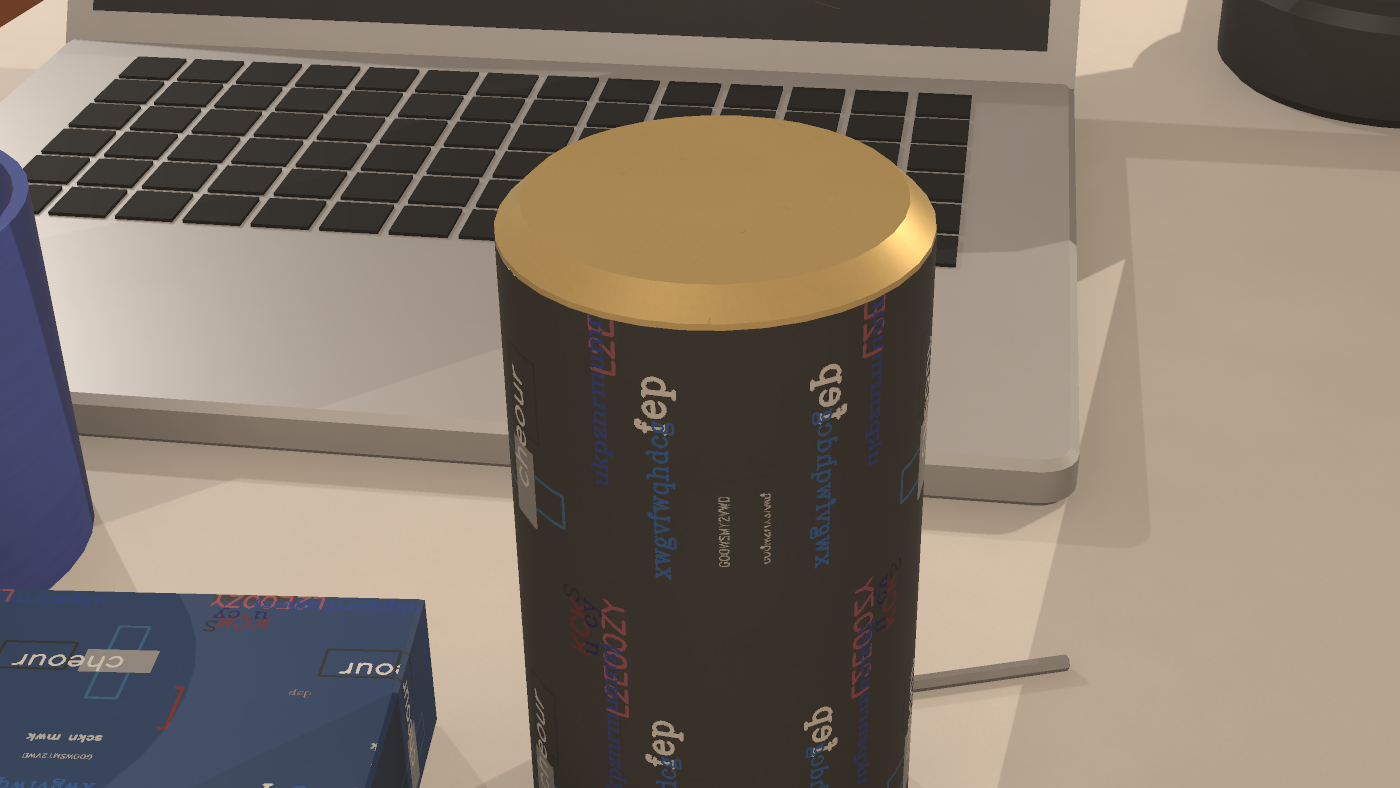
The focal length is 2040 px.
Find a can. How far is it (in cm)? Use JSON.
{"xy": [717, 453], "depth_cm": 28.7}
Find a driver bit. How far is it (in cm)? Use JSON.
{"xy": [990, 673], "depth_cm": 39.4}
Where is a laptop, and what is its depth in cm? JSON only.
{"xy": [389, 145], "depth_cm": 58.5}
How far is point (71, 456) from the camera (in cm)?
42.9
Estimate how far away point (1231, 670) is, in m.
0.398
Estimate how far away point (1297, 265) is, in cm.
54.3
